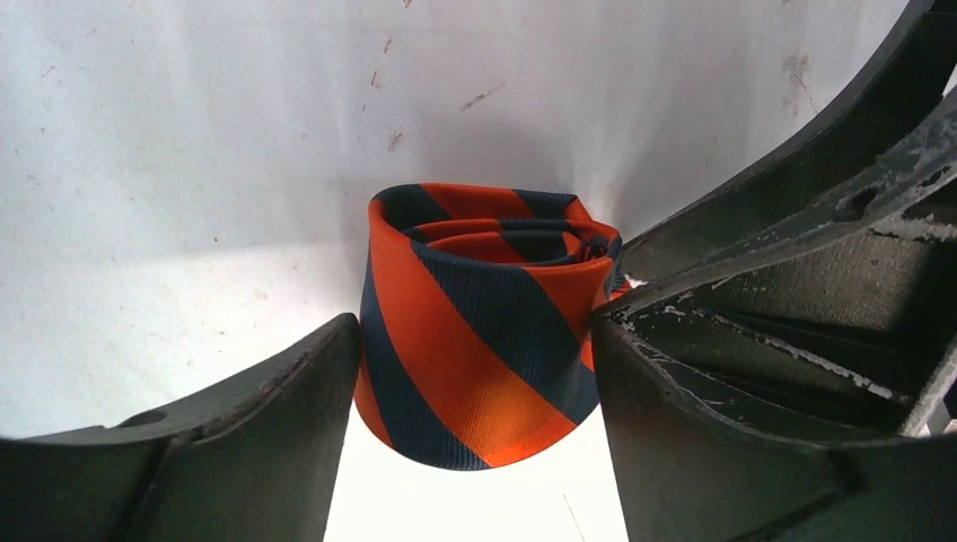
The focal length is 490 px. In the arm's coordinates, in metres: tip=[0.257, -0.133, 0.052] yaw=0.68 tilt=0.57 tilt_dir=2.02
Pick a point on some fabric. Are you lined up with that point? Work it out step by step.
Fabric: at (493, 273)
Spot straight below the gripper: (473, 329)
Error right in the image ≈ 0.003 m
Error up in the image ≈ 0.026 m
Image right, in the arm's axes = (cos(yaw), sin(yaw)) = (cos(0.68), sin(0.68)) = (0.778, 0.629)
Image up, in the arm's axes = (-sin(yaw), cos(yaw)) = (-0.629, 0.778)
Move = error right × image right + error up × image up = 0.003 × (0.778, 0.629) + 0.026 × (-0.629, 0.778) = (-0.014, 0.022) m
Target = tip + move = (0.257, -0.133) + (-0.014, 0.022) = (0.243, -0.111) m
Length of the move = √((-0.014)² + 0.022²) = 0.026 m
Lined up (within 0.02 m)? 0.026 ≥ 0.02, so no
